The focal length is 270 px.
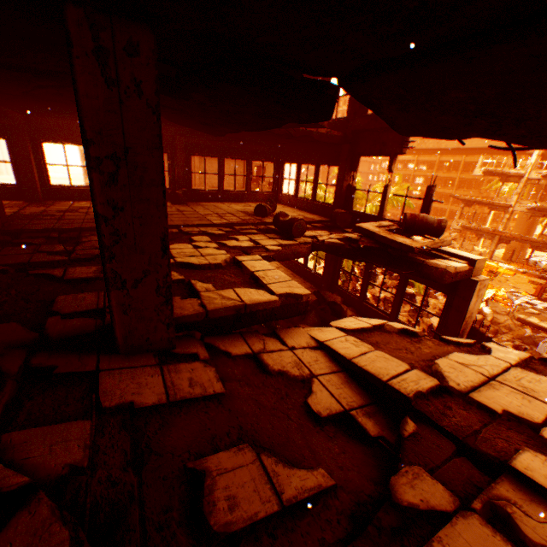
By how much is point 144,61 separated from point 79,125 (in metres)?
9.95

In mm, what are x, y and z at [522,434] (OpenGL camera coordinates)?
(2219, -1435, -2436)

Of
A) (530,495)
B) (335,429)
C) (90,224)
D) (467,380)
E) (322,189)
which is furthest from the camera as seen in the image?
(322,189)

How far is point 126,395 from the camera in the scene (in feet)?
7.91

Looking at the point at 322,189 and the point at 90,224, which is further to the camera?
the point at 322,189

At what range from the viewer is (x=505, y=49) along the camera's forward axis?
199cm

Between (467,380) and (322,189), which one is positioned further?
(322,189)

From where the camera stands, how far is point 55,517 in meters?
1.42

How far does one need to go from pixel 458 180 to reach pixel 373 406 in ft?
211

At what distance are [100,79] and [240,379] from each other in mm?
2979

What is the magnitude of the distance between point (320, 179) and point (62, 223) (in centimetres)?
7916

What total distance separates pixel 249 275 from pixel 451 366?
3.25 metres

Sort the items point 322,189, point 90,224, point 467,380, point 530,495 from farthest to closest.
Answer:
point 322,189
point 90,224
point 467,380
point 530,495

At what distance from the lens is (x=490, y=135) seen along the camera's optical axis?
10.3 feet

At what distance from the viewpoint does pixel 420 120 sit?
3369mm

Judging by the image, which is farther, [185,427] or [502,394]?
[502,394]

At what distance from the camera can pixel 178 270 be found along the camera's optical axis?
4875mm

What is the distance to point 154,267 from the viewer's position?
275 cm

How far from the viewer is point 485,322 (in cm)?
2092

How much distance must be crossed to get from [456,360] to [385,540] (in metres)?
2.45

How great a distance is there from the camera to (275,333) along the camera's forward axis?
414cm

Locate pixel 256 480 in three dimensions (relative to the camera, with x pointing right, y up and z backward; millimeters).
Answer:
(-120, -1491, -1968)

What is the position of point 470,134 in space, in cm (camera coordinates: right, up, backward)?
(236, 167, -328)
